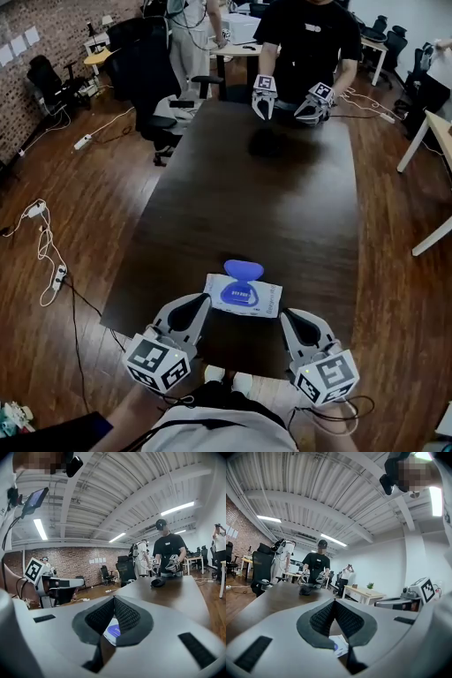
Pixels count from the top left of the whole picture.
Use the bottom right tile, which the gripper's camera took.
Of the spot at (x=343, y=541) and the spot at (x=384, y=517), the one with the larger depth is the spot at (x=343, y=541).
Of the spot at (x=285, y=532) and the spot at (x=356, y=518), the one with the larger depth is the spot at (x=285, y=532).
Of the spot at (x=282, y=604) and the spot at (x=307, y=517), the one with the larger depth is the spot at (x=307, y=517).
